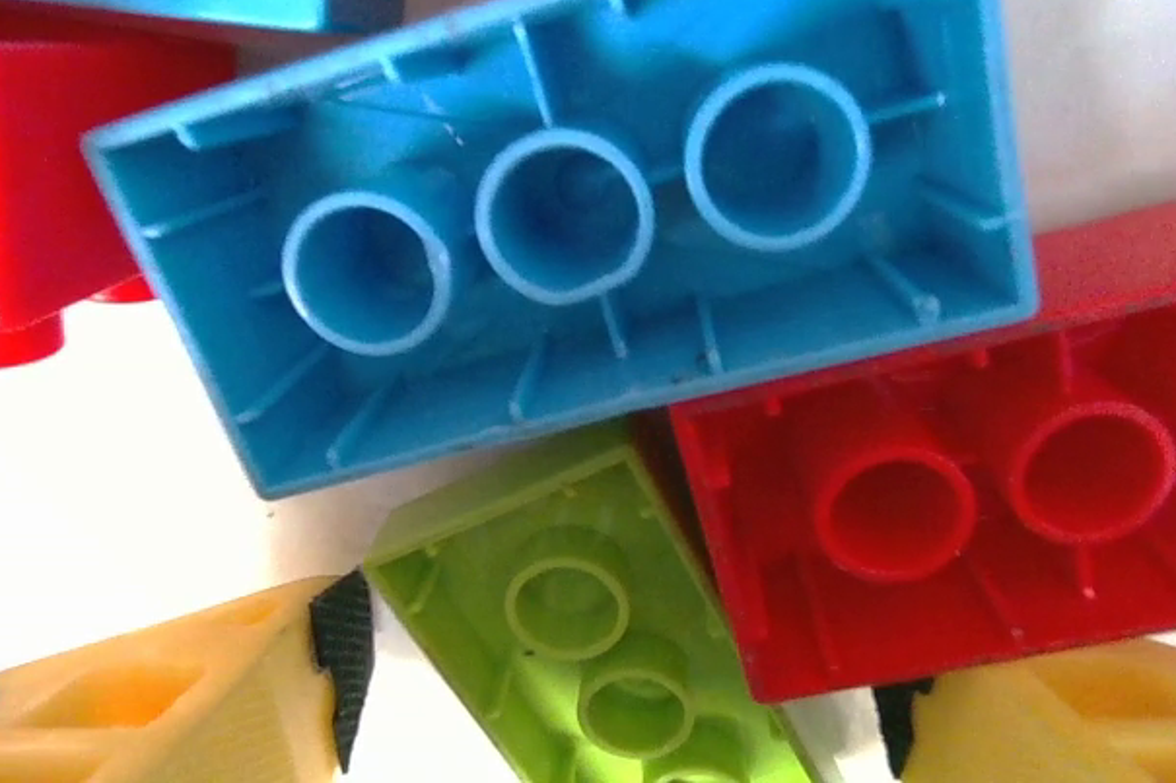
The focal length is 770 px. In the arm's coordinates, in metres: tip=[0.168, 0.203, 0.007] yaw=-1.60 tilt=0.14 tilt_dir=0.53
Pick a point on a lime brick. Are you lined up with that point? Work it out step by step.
Lime brick: pixel (574, 628)
Going straight down, the gripper lands at: (617, 613)
Offset right in the picture ≈ -0.003 m
Offset up in the picture ≈ 0.006 m
Picture right, in the arm's axes = (cos(yaw), sin(yaw)) = (cos(-1.60), sin(-1.60)) = (-0.029, -1.000)
Picture up, in the arm's axes = (-sin(yaw), cos(yaw)) = (1.000, -0.029)
Move = offset right * picture right + offset up * picture up = -0.003 * (-0.029, -1.000) + 0.006 * (1.000, -0.029) = (0.006, 0.003) m
Target = tip + move = (0.168, 0.203) + (0.006, 0.003) = (0.174, 0.206) m
Length of the move = sqrt(0.006^2 + 0.003^2) = 0.007 m
Lined up (within 0.02 m)? 0.007 < 0.02, so yes
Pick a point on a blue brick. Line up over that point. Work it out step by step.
Blue brick: pixel (574, 181)
Going straight down, the gripper lands at: (617, 613)
Offset right in the picture ≈ -0.004 m
Offset up in the picture ≈ 0.054 m
Picture right, in the arm's axes = (cos(yaw), sin(yaw)) = (cos(-1.60), sin(-1.60)) = (-0.029, -1.000)
Picture up, in the arm's axes = (-sin(yaw), cos(yaw)) = (1.000, -0.029)
Move = offset right * picture right + offset up * picture up = -0.004 * (-0.029, -1.000) + 0.054 * (1.000, -0.029) = (0.054, 0.002) m
Target = tip + move = (0.168, 0.203) + (0.054, 0.002) = (0.222, 0.205) m
Length of the move = sqrt(0.054^2 + 0.002^2) = 0.054 m
Already lined up (within 0.02 m)? 0.054 >= 0.02, so no
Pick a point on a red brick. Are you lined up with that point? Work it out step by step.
Red brick: pixel (906, 511)
Going straight down, the gripper lands at: (617, 613)
Offset right in the picture ≈ 0.028 m
Offset up in the picture ≈ 0.025 m
Picture right, in the arm's axes = (cos(yaw), sin(yaw)) = (cos(-1.60), sin(-1.60)) = (-0.029, -1.000)
Picture up, in the arm's axes = (-sin(yaw), cos(yaw)) = (1.000, -0.029)
Move = offset right * picture right + offset up * picture up = 0.028 * (-0.029, -1.000) + 0.025 * (1.000, -0.029) = (0.024, -0.029) m
Target = tip + move = (0.168, 0.203) + (0.024, -0.029) = (0.192, 0.174) m
Length of the move = sqrt(0.024^2 + (-0.029)^2) = 0.038 m
Lined up (within 0.02 m)? 0.038 >= 0.02, so no
